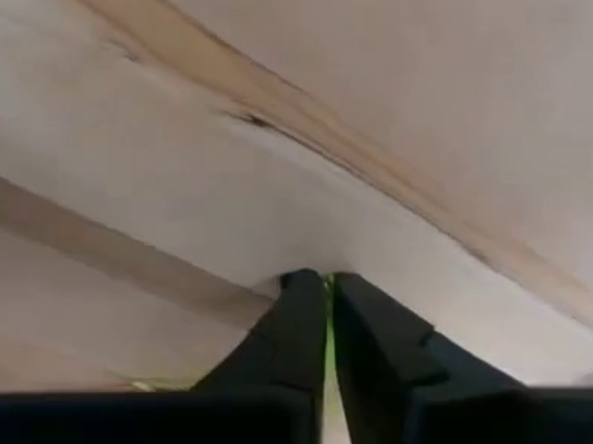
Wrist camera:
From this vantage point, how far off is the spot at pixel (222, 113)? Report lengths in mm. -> The spot at pixel (222, 113) sits 76mm from the camera.
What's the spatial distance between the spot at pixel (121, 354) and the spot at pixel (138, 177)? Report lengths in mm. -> The actual distance between the spot at pixel (121, 354) and the spot at pixel (138, 177) is close to 49mm.
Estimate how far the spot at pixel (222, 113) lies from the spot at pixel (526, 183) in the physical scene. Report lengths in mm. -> Measured in 3D, the distance from the spot at pixel (526, 183) to the spot at pixel (222, 113) is 55mm.
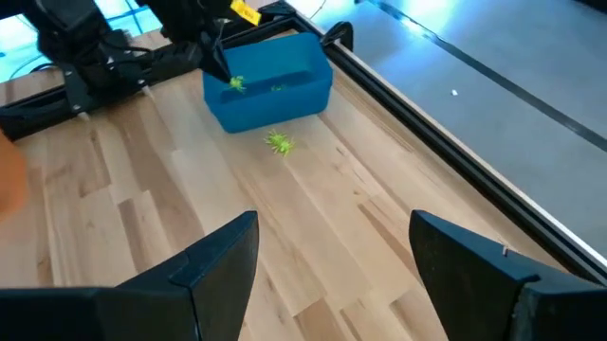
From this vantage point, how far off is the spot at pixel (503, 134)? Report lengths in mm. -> The spot at pixel (503, 134) sits 1522mm from the camera.
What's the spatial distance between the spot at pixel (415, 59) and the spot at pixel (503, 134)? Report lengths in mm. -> The actual distance between the spot at pixel (415, 59) and the spot at pixel (503, 134) is close to 707mm.
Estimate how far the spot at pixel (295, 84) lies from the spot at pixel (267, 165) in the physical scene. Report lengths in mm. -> Measured in 3D, the distance from the spot at pixel (267, 165) to the spot at pixel (295, 84) is 171mm.
